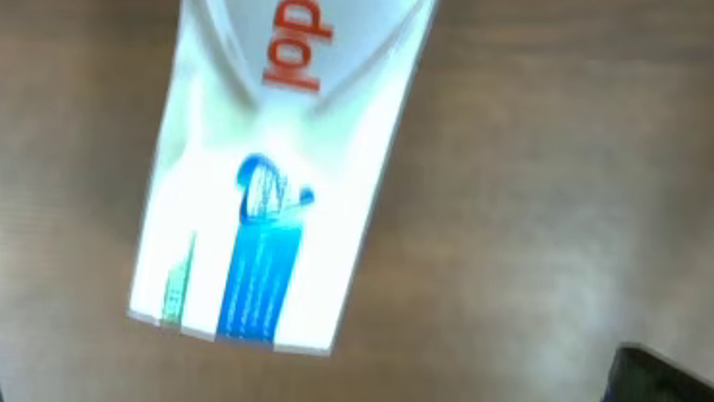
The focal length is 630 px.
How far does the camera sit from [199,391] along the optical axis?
199 millimetres

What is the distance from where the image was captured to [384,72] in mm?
122

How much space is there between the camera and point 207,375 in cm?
19.6

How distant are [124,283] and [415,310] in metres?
0.085

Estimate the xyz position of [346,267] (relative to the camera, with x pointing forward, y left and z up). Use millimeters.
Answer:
(146, 3, -15)

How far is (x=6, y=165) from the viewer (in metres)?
0.157

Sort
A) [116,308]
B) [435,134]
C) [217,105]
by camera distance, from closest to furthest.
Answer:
[217,105]
[435,134]
[116,308]

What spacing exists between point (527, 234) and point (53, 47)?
0.436 feet

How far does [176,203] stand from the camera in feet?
0.439

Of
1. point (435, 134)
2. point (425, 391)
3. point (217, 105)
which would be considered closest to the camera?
point (217, 105)

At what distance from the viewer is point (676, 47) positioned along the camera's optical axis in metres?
0.155

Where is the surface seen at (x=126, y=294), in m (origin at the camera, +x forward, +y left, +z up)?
(0.179, 0.067, -0.027)

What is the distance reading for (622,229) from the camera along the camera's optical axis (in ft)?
0.587

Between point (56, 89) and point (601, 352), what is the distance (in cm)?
17.4

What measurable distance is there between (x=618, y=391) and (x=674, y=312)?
0.368ft

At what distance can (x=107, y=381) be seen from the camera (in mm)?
195

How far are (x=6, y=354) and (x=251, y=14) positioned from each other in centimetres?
14.1

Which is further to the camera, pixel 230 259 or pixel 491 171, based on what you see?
pixel 491 171

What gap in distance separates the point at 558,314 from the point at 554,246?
0.080 ft

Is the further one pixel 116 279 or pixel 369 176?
pixel 116 279

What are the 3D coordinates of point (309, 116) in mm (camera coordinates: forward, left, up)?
(125, 10, 17)

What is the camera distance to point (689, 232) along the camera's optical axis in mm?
181

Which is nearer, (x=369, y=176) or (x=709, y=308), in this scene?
(x=369, y=176)
